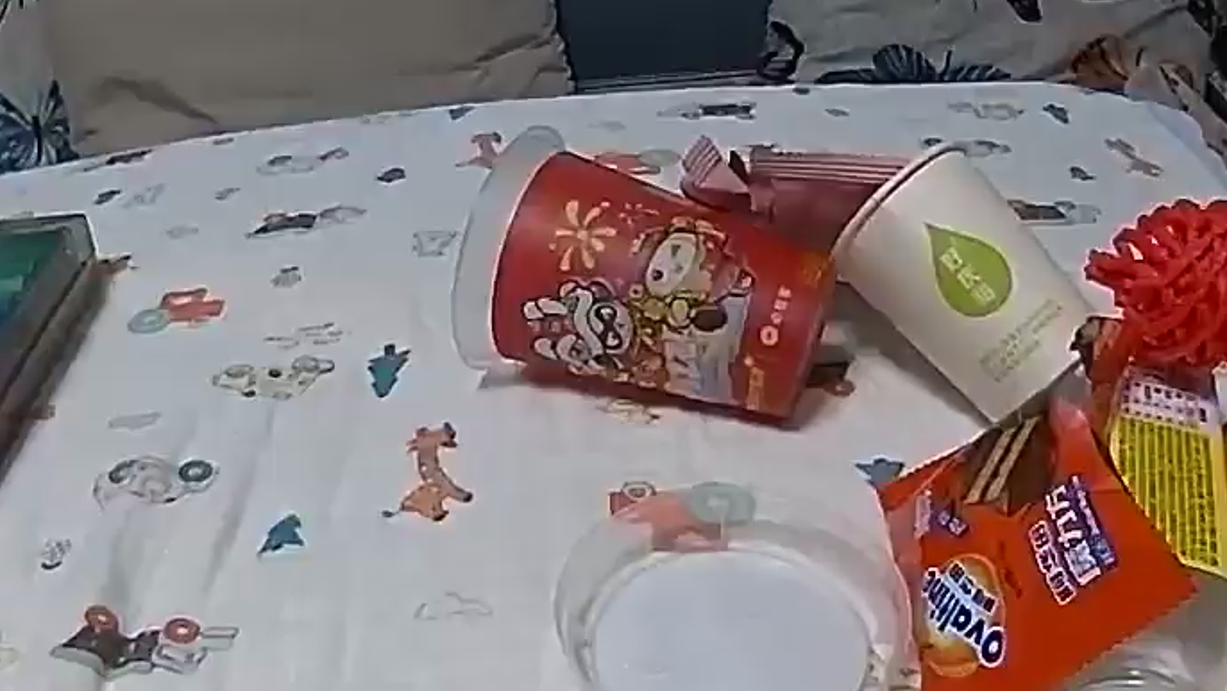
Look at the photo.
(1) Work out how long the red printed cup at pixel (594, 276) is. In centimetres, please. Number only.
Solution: 11.9
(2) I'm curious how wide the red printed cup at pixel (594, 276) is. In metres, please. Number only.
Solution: 0.068
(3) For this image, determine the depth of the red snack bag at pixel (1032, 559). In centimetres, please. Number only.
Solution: 24.1
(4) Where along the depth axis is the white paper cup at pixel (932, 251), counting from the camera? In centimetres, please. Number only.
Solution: 33.5
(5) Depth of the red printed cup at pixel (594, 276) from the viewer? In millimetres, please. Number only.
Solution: 350
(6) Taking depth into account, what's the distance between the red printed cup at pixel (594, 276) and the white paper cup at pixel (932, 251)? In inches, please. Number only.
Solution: 4.3
